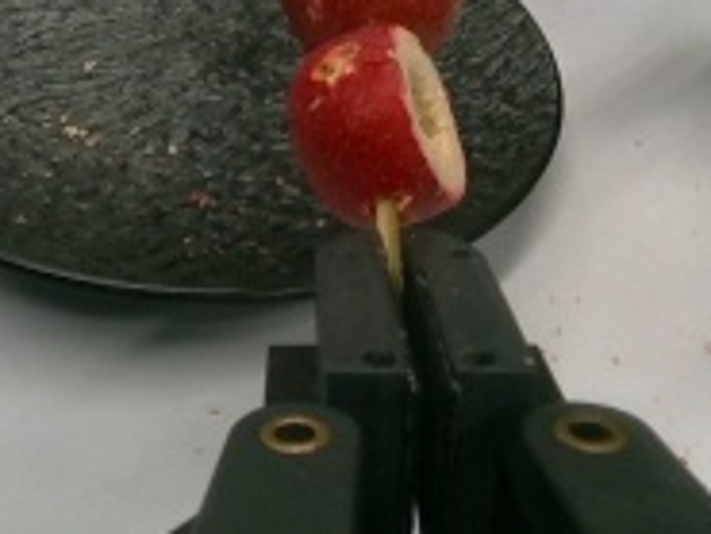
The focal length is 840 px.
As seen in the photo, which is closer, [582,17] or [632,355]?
[632,355]

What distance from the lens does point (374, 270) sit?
98 millimetres

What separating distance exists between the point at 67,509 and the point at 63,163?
8.9 centimetres

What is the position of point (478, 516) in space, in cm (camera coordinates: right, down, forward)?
(1.1, 2.3, 7.9)

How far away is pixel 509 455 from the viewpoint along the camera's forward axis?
2.92 inches

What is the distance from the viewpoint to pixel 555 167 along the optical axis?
25.7 centimetres

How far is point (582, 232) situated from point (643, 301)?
0.089 ft

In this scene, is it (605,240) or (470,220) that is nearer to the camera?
(470,220)

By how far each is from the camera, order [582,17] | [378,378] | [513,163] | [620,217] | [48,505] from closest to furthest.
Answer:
1. [378,378]
2. [48,505]
3. [513,163]
4. [620,217]
5. [582,17]

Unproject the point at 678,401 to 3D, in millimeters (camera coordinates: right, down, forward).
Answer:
(76, 32, 203)

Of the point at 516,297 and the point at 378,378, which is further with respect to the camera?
the point at 516,297

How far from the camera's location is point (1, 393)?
174mm

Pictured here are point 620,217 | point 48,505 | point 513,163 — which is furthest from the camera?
point 620,217

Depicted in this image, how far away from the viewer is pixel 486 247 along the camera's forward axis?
229 millimetres

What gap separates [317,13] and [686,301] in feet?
0.471

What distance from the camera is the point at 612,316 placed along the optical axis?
0.219 metres

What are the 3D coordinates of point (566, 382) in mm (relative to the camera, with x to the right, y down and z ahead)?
(50, 27, 202)

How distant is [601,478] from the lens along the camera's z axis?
6.6 cm

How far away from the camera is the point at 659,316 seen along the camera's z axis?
22.1 cm

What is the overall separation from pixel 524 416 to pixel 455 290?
0.020 meters

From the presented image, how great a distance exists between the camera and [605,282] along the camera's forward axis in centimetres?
22.7
